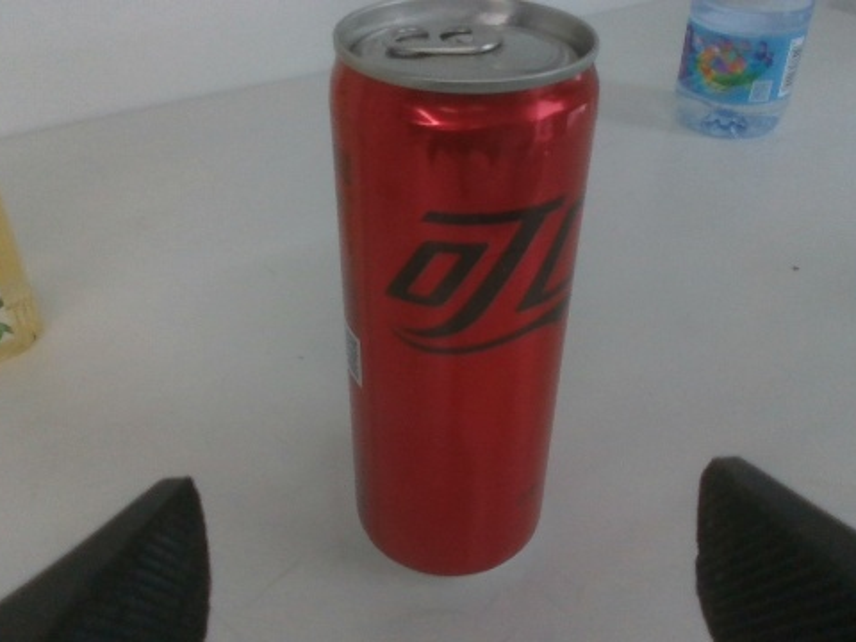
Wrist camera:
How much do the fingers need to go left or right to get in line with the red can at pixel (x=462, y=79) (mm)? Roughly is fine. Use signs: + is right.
+2
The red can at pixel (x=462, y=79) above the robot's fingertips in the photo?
yes
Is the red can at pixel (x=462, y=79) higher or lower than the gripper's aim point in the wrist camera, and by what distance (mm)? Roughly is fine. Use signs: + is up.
+60
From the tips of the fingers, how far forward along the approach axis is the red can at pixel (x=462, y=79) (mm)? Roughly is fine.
55
